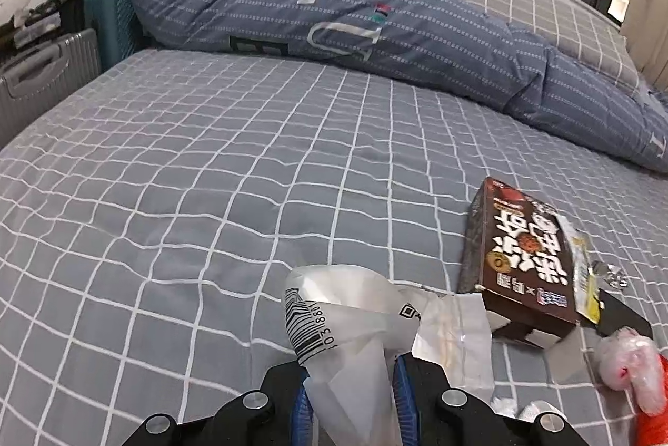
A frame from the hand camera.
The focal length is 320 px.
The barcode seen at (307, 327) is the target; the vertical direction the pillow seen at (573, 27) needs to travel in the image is down.
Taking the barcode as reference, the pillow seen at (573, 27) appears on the right side in the photo.
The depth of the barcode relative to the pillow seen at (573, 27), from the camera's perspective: closer.
